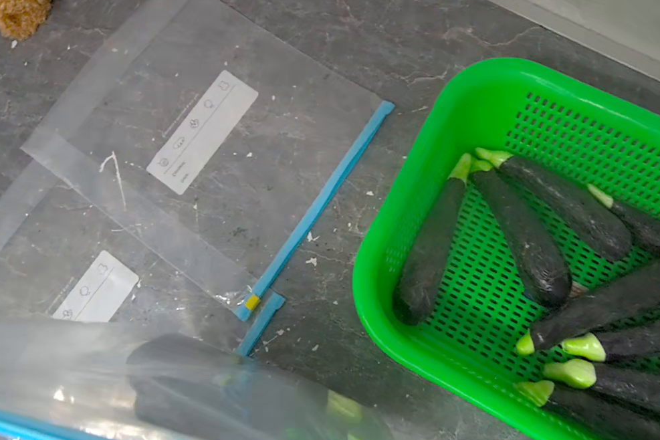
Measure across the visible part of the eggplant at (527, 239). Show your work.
Real size ≈ 12.7 cm
Opposite edges: (495, 173), (560, 305)
Apparent size = sqrt((560 - 495)^2 + (305 - 173)^2) = 147 px
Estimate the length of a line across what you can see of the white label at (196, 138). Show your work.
Real size ≈ 13.7 cm
Opposite edges: (163, 182), (241, 81)
Apparent size = sqrt((241 - 163)^2 + (182 - 81)^2) = 128 px
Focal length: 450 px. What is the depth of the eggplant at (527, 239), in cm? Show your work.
Depth = focal length * real size / apparent size = 450 * 12.7 / 147 = 38.9 cm
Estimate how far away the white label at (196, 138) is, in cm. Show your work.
Depth = focal length * real size / apparent size = 450 * 13.7 / 128 = 48.2 cm
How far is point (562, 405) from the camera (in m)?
0.378
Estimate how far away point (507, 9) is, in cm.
51.4
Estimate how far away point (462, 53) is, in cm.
50.3
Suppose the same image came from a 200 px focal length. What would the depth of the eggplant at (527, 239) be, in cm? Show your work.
Depth = focal length * real size / apparent size = 200 * 12.7 / 147 = 17.3 cm
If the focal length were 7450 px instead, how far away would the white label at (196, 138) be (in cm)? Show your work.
Depth = focal length * real size / apparent size = 7450 * 13.7 / 128 = 797.4 cm
